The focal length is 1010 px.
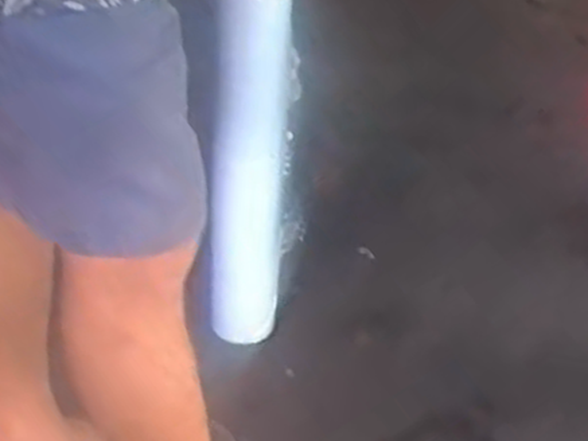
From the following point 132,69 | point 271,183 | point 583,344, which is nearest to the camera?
point 132,69

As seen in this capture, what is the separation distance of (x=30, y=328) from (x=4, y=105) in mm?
320

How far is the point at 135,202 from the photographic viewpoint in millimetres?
811

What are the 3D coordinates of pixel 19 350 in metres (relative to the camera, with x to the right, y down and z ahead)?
(-0.271, 0.129, 1.020)

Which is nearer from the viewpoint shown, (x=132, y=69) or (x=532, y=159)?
(x=132, y=69)

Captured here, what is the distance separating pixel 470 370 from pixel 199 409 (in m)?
0.566

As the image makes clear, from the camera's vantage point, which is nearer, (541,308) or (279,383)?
(279,383)

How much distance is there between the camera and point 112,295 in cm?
78.1

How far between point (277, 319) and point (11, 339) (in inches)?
19.14

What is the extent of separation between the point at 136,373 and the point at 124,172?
16.6cm

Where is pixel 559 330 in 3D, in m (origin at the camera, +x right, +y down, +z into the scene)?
(0.382, 0.158, 1.441)

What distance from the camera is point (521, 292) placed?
1.513m

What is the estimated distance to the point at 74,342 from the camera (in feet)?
2.699

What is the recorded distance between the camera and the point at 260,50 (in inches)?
45.44

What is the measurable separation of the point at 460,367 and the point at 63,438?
51.8 cm

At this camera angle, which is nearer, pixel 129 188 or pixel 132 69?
pixel 132 69

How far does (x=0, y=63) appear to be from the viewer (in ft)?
2.292

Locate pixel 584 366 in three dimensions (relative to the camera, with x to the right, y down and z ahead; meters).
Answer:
(0.402, 0.202, 1.379)

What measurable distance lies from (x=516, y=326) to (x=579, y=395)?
6.22 inches

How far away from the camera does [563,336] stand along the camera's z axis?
4.689ft

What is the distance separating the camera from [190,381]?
836 mm

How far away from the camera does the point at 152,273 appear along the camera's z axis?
0.768 m

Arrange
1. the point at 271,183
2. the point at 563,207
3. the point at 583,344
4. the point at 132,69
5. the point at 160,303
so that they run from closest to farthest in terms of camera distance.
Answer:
1. the point at 132,69
2. the point at 160,303
3. the point at 271,183
4. the point at 583,344
5. the point at 563,207
